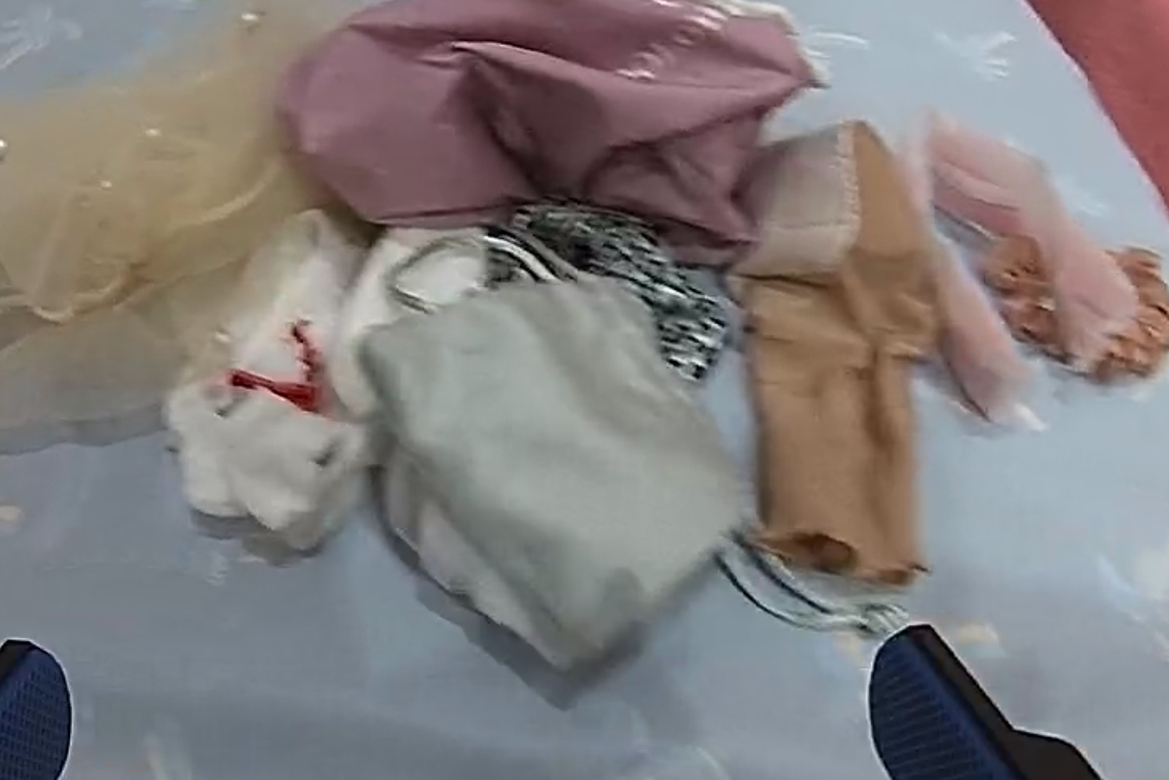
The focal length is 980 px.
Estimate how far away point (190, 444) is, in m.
0.232
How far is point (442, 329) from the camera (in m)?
0.203
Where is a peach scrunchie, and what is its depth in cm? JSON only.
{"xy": [1090, 307], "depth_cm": 24.9}
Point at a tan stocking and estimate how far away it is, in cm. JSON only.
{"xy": [834, 338], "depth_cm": 25.7}
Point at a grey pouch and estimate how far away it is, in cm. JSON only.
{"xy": [547, 466], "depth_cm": 19.2}
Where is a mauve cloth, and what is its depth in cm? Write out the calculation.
Location: (547, 99)
Endpoints: (285, 77), (763, 128)
Span in pixels = sqrt((763 - 285)^2 + (128 - 77)^2) = 481 px
Physical span: about 12.1 cm
Distance = focal length * physical span / span in pixels = 980 * 12.1 / 481 = 24.7 cm
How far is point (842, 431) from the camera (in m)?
0.240
